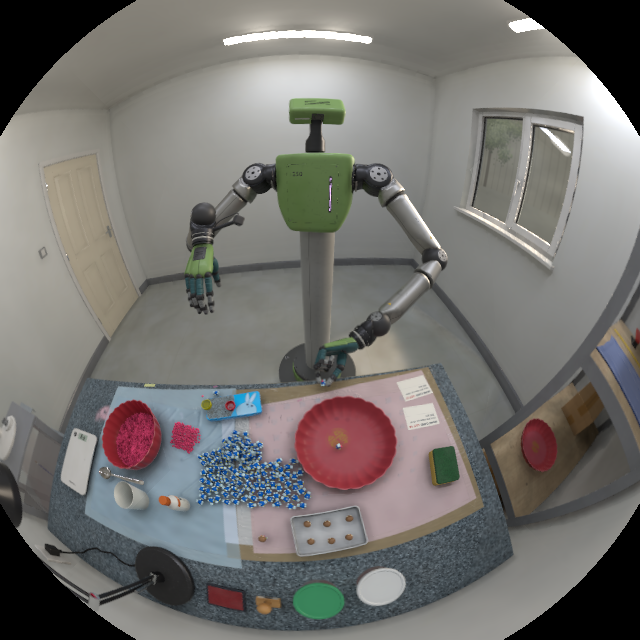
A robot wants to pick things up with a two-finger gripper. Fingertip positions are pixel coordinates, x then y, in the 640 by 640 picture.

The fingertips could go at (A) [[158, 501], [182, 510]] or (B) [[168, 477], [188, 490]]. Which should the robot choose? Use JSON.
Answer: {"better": "A", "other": "misses"}

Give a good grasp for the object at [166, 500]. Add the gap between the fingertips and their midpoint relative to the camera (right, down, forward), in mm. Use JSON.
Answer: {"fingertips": [[171, 512], [172, 492]], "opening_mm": 49, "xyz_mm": [-319, 393, 285]}

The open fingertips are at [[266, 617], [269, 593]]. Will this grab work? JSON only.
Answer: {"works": true}

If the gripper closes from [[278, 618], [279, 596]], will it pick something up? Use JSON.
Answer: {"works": false, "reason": "slips"}

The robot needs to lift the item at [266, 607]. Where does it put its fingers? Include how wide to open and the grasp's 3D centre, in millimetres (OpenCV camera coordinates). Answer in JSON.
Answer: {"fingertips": [[267, 616], [269, 594]], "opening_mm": 64, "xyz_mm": [-100, 552, 152]}

